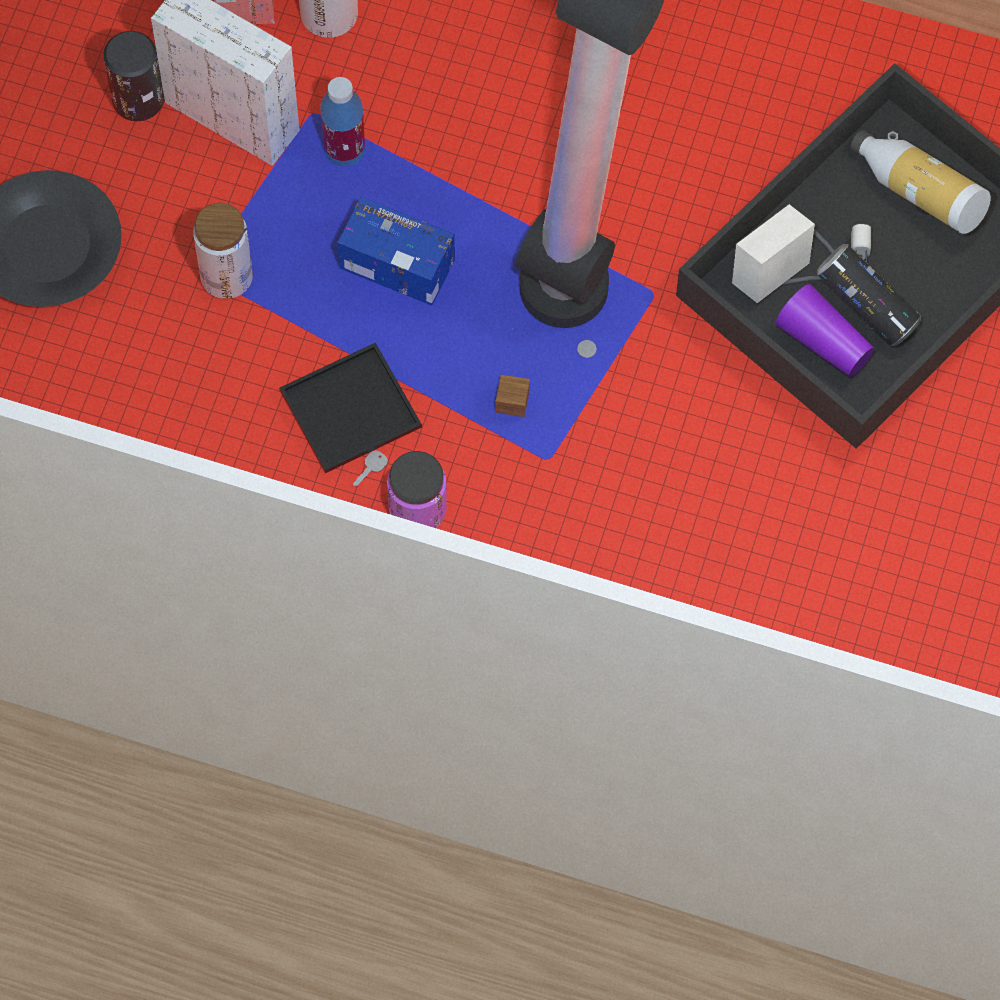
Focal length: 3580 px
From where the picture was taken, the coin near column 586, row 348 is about 442 centimetres away.
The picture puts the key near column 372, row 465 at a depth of 435 centimetres.
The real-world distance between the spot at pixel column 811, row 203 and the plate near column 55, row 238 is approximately 95 centimetres.
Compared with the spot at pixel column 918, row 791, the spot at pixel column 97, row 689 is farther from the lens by 65 centimetres.
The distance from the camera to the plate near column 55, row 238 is 447 centimetres.
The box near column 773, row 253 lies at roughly 436 centimetres from the camera.
